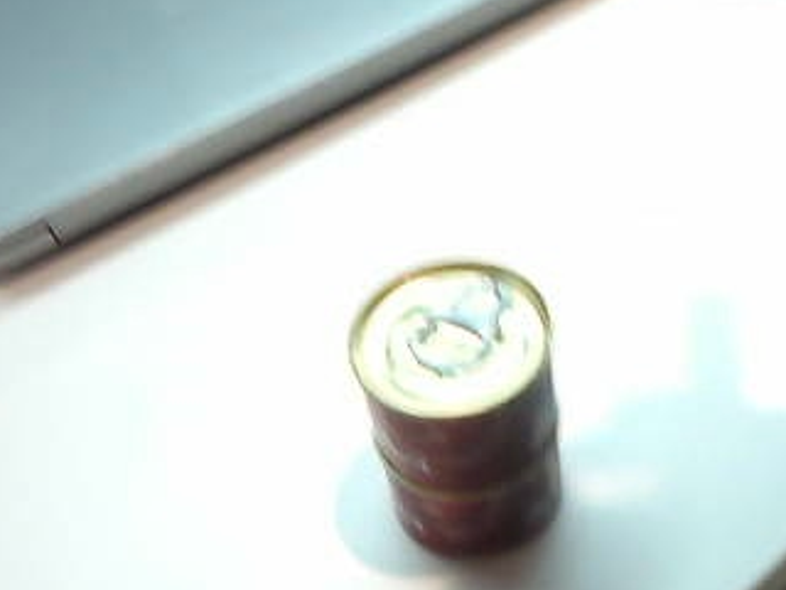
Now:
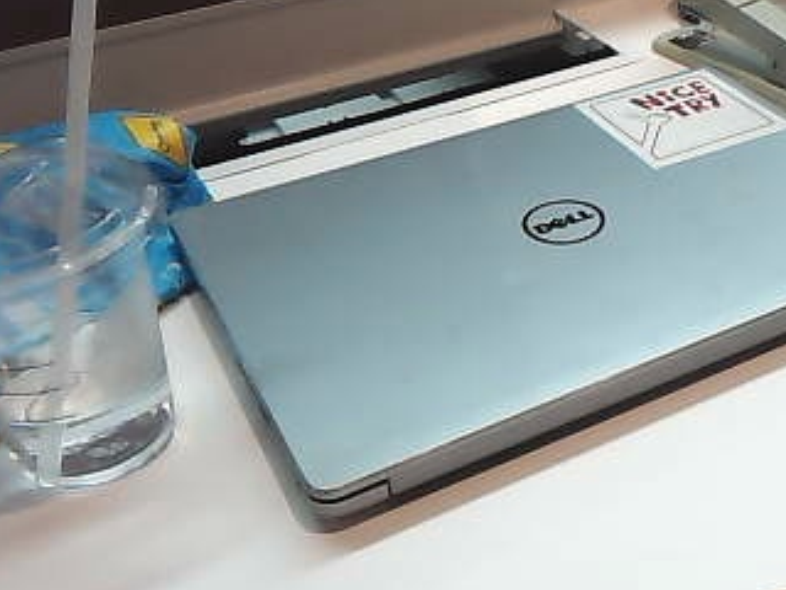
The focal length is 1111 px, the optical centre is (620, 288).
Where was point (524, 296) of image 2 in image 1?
[182, 25]
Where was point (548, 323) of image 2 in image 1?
[211, 50]
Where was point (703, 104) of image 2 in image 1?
out of view
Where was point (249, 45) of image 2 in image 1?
out of view
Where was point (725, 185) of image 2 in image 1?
out of view
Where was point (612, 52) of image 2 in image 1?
out of view
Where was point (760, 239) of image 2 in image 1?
out of view
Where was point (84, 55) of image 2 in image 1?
out of view
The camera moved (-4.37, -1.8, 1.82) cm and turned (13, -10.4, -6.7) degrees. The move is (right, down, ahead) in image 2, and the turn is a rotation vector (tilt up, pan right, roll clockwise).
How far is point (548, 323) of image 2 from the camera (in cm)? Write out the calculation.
Match in image 1: (211, 50)
Lens distortion: small
With the camera's turn undone = (211, 50) rotated by (-13, 10.4, 6.7) degrees = (449, 279)
Parallax in x = 449 - 548 = -99 px
Pixels from centre = 449 - 620 = -171 px
Depth = (focal length * move right - pixels from centre * move ahead) / parallax = (1111 * (-4.37) - (-171) * 1.82) / (-99) = (-4855.07 - (-311.22)) / (-99) = -4543.85 / (-99) = 45.9 cm
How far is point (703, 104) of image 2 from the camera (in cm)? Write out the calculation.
Match in image 1: out of view, so can't triangulate
Depth: about 63.3 cm
